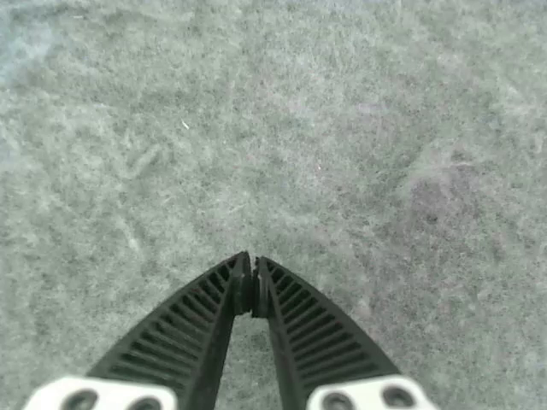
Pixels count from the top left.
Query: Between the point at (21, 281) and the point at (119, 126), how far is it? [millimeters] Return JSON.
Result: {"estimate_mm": 61}
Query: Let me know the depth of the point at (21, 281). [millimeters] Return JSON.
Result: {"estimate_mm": 129}
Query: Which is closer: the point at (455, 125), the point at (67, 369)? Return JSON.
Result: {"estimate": "point at (67, 369)"}
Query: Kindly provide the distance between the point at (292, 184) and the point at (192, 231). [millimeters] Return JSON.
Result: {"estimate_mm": 41}
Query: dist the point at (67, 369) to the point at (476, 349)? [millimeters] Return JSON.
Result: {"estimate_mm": 146}
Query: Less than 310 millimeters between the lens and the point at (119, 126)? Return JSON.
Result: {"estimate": true}
